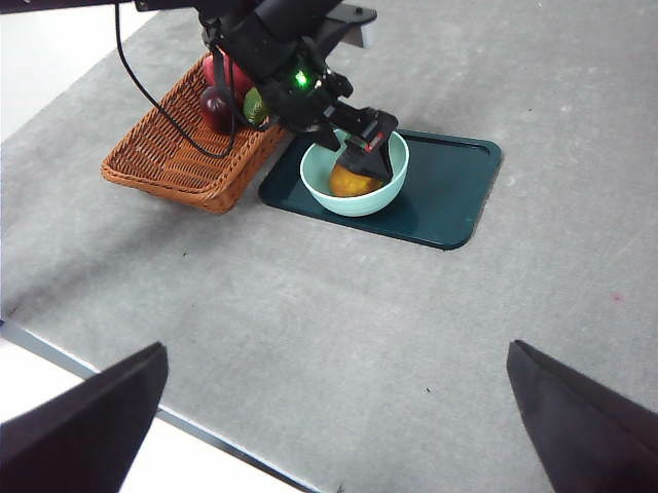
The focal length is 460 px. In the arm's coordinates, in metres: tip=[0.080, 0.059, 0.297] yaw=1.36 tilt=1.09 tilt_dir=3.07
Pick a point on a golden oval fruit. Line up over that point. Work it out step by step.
Golden oval fruit: at (350, 184)
Spot straight below the gripper: below the image
Offset right in the image ≈ -0.046 m
Offset up in the image ≈ 0.324 m
Image right, in the arm's axes = (cos(yaw), sin(yaw)) = (cos(1.36), sin(1.36)) = (0.209, 0.978)
Image up, in the arm's axes = (-sin(yaw), cos(yaw)) = (-0.978, 0.209)
Move = offset right * image right + offset up * image up = -0.046 * (0.209, 0.978) + 0.324 * (-0.978, 0.209) = (-0.326, 0.023) m
New position = tip + move = (0.080, 0.059) + (-0.326, 0.023) = (-0.246, 0.082) m
Distance to move = sqrt((-0.326)^2 + 0.023^2) = 0.327 m
Lined up to begin with (within 0.02 m)? 0.327 >= 0.02, so no
